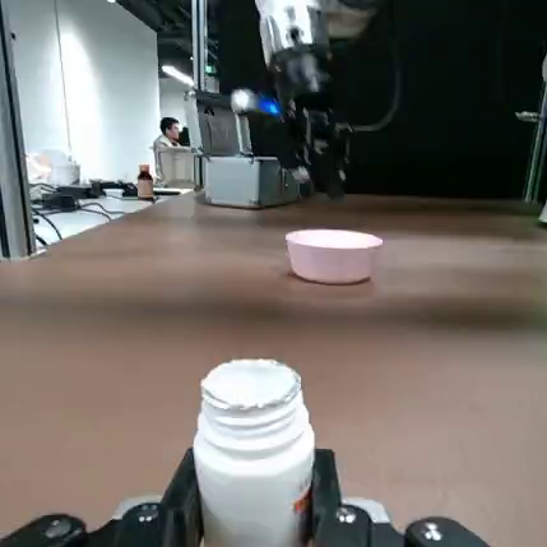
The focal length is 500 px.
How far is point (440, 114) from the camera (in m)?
1.649
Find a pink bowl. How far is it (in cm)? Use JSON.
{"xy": [327, 255], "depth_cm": 56.7}
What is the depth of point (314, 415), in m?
0.300
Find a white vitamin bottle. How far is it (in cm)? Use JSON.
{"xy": [255, 434], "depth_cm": 12.3}
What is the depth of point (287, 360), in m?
0.377
